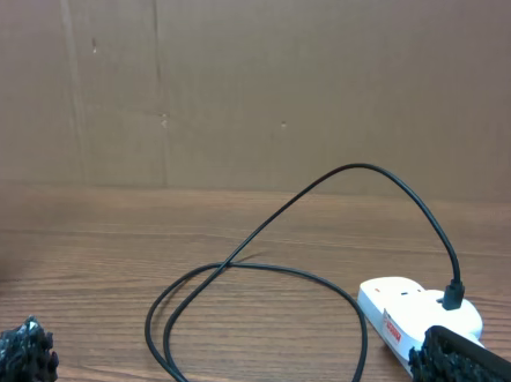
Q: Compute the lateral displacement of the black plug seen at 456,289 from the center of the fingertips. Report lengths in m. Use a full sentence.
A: The lateral move that lines the hand up with the black plug seen at 456,289 is 0.160 metres right.
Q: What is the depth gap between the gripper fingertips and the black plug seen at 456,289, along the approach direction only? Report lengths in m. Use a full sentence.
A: Projected onto the approach axis, the distance from the fingertips to the black plug seen at 456,289 comes to 0.157 metres.
